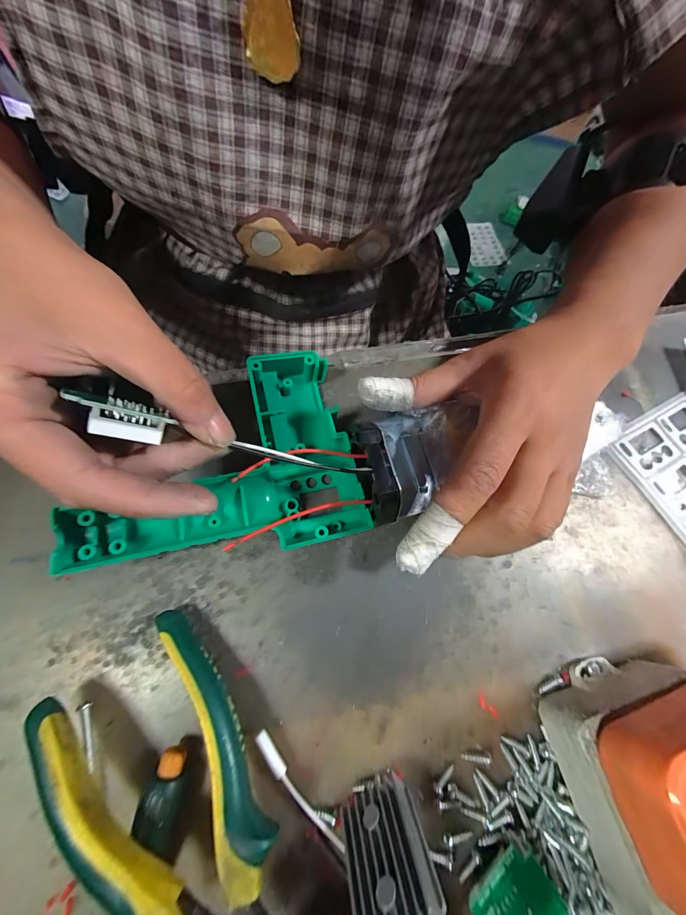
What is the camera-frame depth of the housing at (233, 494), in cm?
19.7
